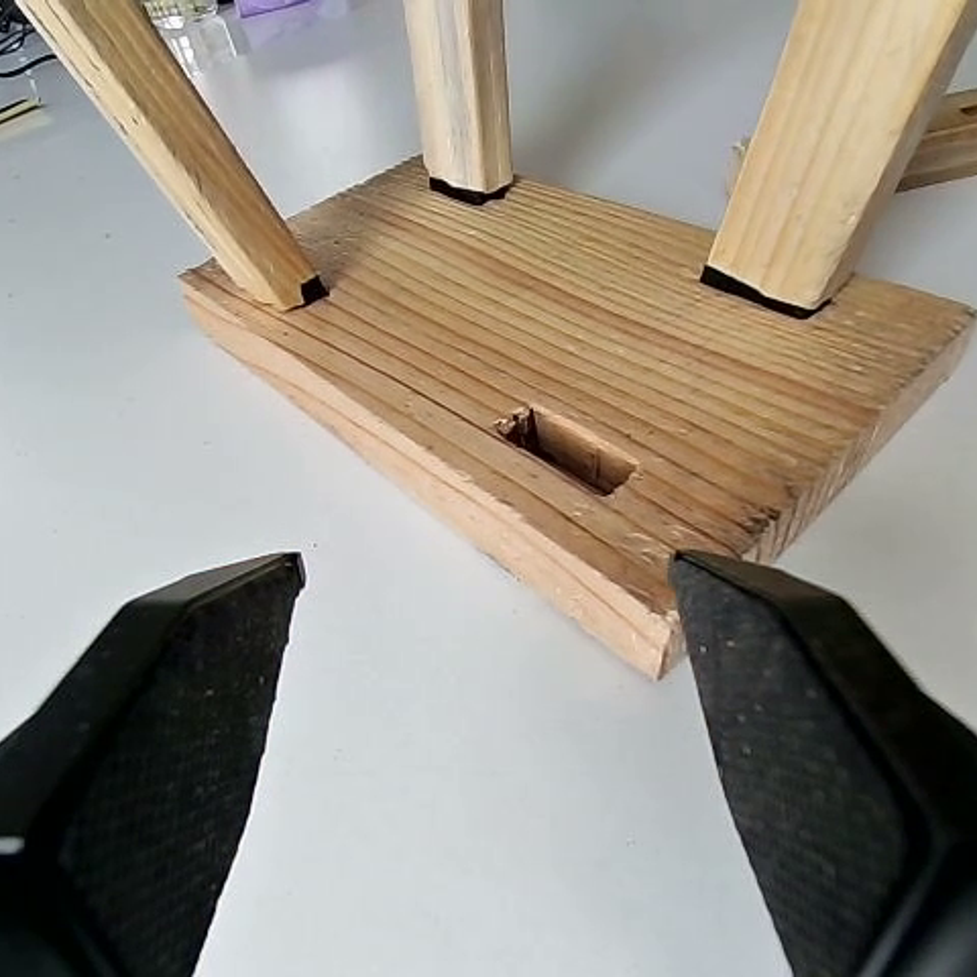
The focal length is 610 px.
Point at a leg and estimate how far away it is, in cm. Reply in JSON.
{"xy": [106, 41], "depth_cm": 17.4}
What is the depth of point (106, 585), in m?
0.18
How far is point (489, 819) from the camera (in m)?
0.13
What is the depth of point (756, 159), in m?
0.17
